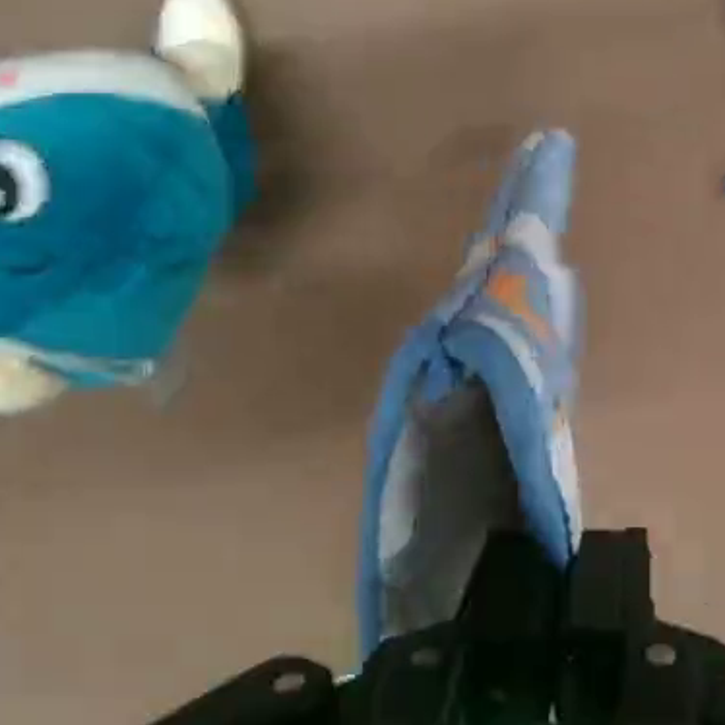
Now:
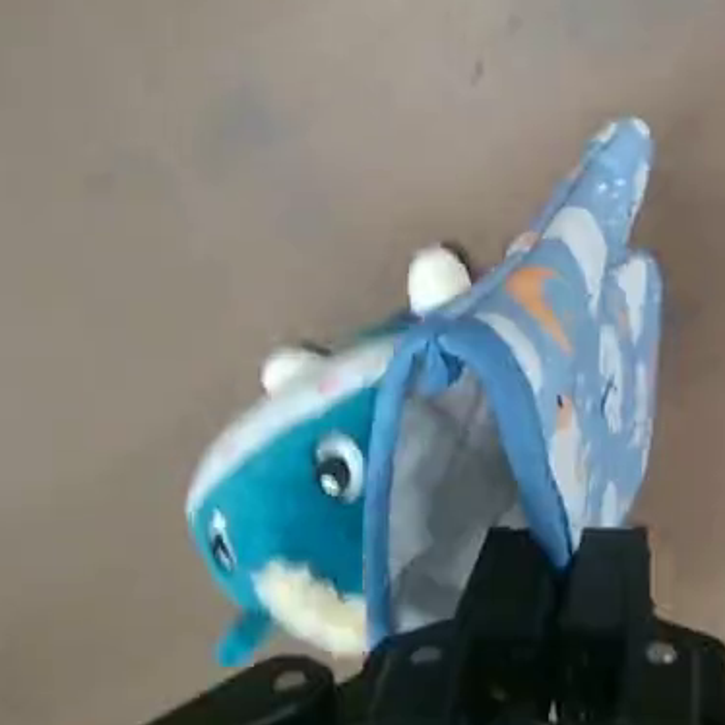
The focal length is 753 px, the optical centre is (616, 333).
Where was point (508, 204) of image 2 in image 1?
out of view
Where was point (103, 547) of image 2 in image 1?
out of view
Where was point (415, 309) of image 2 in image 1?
[166, 51]
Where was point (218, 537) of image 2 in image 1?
out of view
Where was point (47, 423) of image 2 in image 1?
out of view
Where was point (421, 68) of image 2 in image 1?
out of view
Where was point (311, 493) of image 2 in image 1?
out of view
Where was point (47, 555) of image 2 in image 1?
out of view
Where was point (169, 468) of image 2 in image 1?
out of view
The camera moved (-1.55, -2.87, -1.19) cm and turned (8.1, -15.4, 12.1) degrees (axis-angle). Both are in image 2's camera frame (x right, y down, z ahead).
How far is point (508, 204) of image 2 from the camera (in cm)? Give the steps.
In image 1: out of view, so can't triangulate
Depth: about 42.8 cm
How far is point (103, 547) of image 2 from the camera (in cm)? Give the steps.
In image 1: out of view, so can't triangulate
Depth: about 47.1 cm
